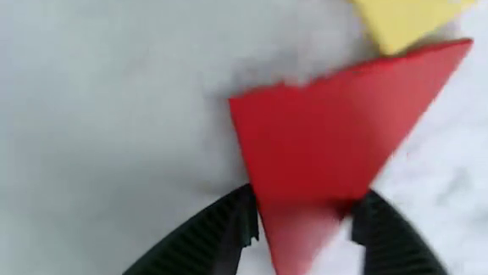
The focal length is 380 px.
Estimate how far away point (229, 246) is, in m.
0.105
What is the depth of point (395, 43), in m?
0.110
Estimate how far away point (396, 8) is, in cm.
10.7
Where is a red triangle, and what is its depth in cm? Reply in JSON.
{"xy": [330, 148], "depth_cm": 12.0}
